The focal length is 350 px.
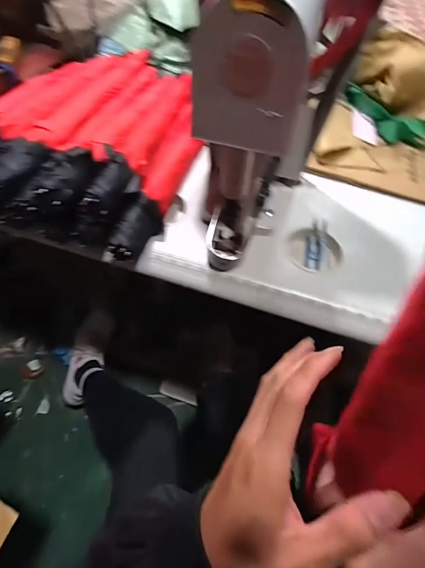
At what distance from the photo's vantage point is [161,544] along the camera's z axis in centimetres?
25.5

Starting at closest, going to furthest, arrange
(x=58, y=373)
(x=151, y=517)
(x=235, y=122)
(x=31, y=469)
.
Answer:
(x=151, y=517), (x=235, y=122), (x=31, y=469), (x=58, y=373)

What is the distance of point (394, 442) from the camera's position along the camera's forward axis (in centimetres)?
20.2

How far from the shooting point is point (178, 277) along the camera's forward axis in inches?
22.24

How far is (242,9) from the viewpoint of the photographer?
27.0 centimetres

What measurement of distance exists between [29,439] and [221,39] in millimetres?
1139

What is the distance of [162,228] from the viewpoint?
60.0cm

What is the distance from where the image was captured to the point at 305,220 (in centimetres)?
62.9

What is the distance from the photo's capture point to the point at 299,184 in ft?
2.302

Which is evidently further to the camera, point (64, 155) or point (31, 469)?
point (31, 469)

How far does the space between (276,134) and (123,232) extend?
280 millimetres

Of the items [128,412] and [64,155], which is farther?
[128,412]

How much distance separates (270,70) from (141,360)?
97.8 centimetres

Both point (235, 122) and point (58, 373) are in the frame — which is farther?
point (58, 373)

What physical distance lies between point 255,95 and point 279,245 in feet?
1.019

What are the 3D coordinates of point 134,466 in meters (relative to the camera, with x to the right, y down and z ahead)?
(-0.142, 0.325, 0.687)

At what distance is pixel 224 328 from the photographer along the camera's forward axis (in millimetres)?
1133

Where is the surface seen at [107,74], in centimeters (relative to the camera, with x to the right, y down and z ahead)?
(-24.1, -48.4, 74.1)

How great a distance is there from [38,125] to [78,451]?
897 mm

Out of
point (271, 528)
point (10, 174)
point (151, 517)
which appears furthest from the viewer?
point (10, 174)

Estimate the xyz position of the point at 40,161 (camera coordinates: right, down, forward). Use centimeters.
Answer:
(-27.1, -19.6, 53.0)

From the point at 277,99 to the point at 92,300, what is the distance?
979 millimetres

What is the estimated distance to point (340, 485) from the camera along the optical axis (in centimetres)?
27.0
